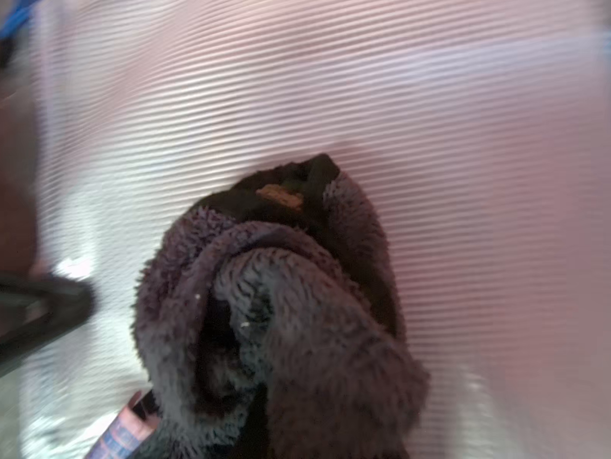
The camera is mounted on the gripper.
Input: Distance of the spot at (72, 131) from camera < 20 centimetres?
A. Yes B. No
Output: A. Yes
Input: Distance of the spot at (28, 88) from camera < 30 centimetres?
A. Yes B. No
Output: A. Yes
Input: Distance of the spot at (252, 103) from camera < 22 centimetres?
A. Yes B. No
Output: A. Yes
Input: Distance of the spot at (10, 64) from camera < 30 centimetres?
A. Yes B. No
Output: A. Yes
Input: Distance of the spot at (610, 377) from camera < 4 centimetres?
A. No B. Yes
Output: A. No
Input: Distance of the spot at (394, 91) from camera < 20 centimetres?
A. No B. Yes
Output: B. Yes
